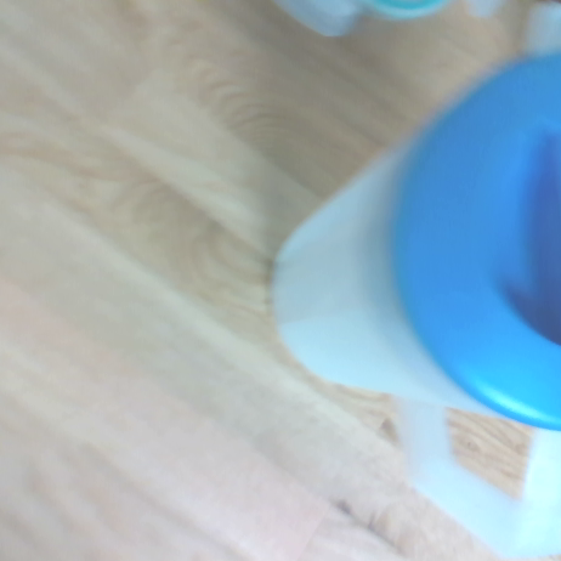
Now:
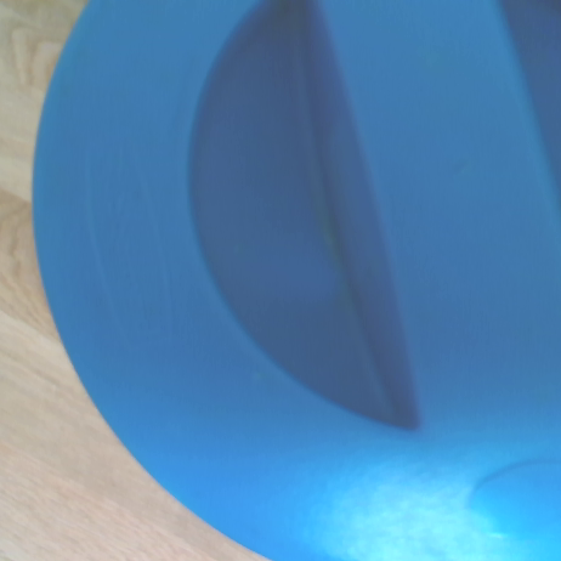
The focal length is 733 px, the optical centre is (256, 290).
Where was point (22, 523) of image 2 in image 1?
[141, 434]
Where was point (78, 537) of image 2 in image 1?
[183, 448]
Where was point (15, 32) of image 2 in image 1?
[171, 47]
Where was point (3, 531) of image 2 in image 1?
[126, 438]
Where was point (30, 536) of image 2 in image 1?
[147, 444]
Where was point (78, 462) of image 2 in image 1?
[188, 391]
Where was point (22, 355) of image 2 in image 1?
[153, 304]
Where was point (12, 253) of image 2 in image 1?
[153, 224]
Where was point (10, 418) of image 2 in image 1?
[139, 352]
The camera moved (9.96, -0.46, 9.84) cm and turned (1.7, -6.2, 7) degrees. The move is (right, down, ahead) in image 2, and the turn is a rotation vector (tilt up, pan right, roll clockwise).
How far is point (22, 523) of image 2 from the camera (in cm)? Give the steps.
Same point in image 1: (141, 434)
Lens distortion: small
With the camera's turn undone = (141, 434) rotated by (-1.7, 6.2, -7) degrees = (240, 463)
Parallax in x = 240 − 22 = 218 px
Pixels from centre = 240 − 256 = -16 px
Depth = (focal length × move right − pixels from centre × move ahead) ÷ parallax = (733 × 9.96 − (-16) × 9.84) ÷ 218 = (7300.68 − (-157.44)) ÷ 218 = 7458.12 ÷ 218 = 34.2 cm
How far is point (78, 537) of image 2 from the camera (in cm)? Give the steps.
Same point in image 1: (183, 448)
Lens distortion: small
With the camera's turn undone = (183, 448) rotated by (-1.7, 6.2, -7) degrees = (283, 473)
Parallax in x = 283 − 78 = 205 px
Pixels from centre = 283 − 256 = 27 px
Depth = (focal length × move right − pixels from centre × move ahead) ÷ parallax = (733 × 9.96 − 27 × 9.84) ÷ 205 = (7300.68 − 265.68) ÷ 205 = 7035 ÷ 205 = 34.3 cm
